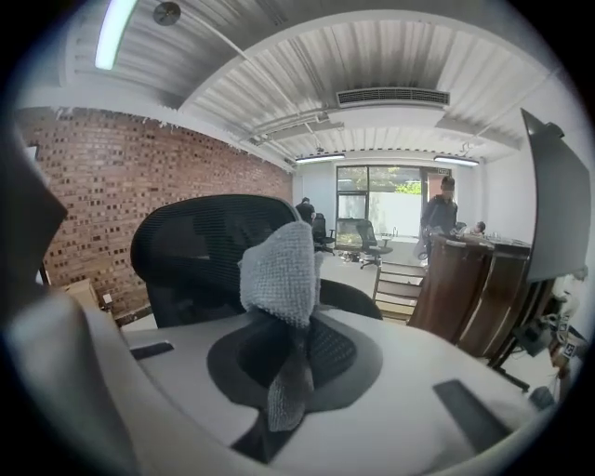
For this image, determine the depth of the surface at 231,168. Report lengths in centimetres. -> Roughly 217.8 cm.
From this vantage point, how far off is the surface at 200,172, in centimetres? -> That's 168.5 cm.
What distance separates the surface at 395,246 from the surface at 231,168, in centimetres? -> 379.7 cm
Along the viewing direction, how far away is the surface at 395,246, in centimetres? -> 286.6 cm.
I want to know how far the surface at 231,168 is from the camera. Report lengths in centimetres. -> Roughly 219.6 cm from the viewpoint.
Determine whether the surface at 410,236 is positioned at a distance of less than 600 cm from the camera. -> yes
